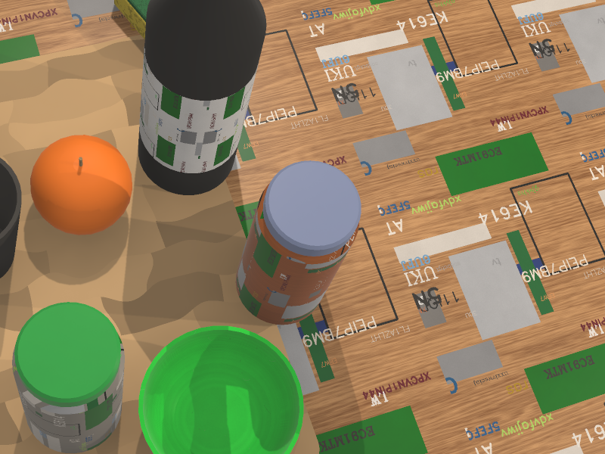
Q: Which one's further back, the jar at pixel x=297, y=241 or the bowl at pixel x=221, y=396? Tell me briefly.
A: Looks like the bowl.
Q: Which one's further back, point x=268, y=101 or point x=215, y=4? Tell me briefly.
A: Looks like point x=268, y=101.
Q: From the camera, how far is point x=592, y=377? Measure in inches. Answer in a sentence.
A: It's about 33.4 inches away.
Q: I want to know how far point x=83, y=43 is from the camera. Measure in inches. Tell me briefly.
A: Close to 34.9 inches.
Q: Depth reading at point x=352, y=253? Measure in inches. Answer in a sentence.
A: Its depth is about 33.7 inches.
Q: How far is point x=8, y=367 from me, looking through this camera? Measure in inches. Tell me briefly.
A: Roughly 30.6 inches from the viewpoint.
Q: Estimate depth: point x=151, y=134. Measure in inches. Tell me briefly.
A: About 30.9 inches.
